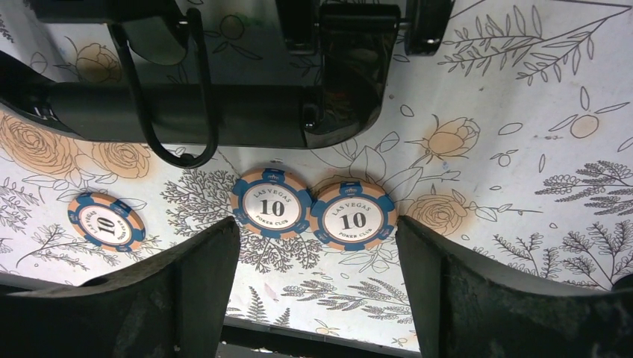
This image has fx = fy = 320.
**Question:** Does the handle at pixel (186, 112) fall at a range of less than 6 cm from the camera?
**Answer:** no

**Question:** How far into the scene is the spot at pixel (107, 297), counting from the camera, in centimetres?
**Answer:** ~5.8 cm

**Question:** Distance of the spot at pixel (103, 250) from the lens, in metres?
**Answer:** ~0.188 m

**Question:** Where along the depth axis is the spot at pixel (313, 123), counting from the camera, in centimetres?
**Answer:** ~10.3 cm

